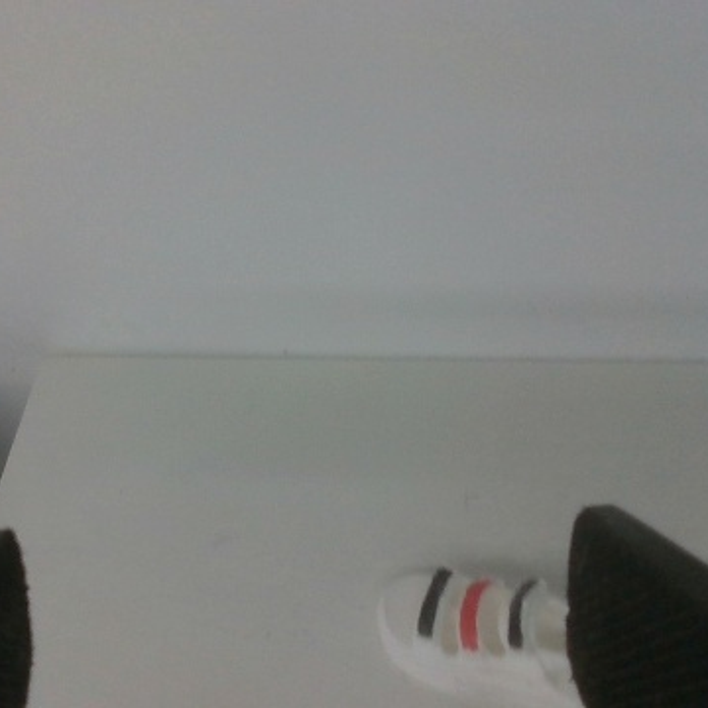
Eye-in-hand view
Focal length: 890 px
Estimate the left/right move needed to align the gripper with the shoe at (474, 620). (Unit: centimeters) Right by 10 cm.
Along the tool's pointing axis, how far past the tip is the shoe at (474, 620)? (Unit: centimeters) 27 cm.
